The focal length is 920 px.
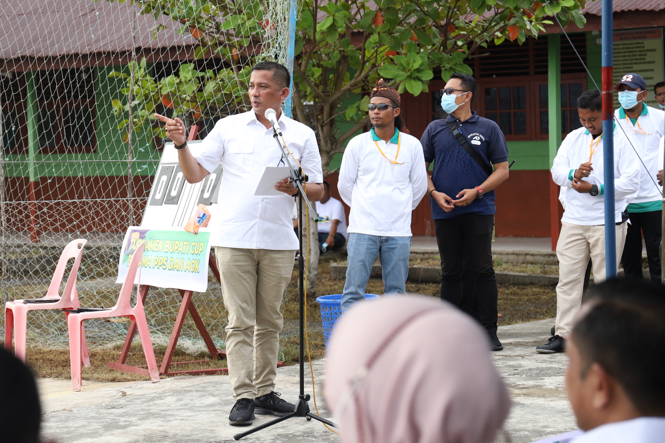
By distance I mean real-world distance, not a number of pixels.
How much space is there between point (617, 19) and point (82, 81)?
23.2 feet

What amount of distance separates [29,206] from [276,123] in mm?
9204

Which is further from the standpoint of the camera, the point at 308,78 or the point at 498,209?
the point at 498,209

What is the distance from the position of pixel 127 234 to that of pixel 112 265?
212 inches

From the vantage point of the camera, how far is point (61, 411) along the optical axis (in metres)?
4.97

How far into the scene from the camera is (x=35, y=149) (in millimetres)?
13548

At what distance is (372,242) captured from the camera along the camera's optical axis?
6034 millimetres

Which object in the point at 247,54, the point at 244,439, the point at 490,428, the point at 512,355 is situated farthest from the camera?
the point at 247,54

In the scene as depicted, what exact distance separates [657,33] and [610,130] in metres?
8.99

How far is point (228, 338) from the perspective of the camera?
15.8 feet

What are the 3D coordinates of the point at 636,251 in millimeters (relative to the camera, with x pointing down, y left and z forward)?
(217, -2217, 6853)

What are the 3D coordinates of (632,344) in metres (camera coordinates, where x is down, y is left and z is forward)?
(0.22, -0.54, 1.71)

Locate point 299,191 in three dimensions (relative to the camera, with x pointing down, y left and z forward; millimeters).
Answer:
(-152, 168, 4686)

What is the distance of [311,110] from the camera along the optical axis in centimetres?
1042

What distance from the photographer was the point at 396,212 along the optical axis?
19.8ft

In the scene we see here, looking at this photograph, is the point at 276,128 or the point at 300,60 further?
the point at 300,60

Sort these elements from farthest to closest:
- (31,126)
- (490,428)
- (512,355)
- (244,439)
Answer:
1. (31,126)
2. (512,355)
3. (244,439)
4. (490,428)

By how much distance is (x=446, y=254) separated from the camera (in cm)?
664

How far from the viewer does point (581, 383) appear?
69.4 inches

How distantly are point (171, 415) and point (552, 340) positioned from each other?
9.18ft

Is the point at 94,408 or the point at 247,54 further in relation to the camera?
the point at 247,54

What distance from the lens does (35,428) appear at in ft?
3.89

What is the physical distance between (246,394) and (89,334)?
3.34 metres
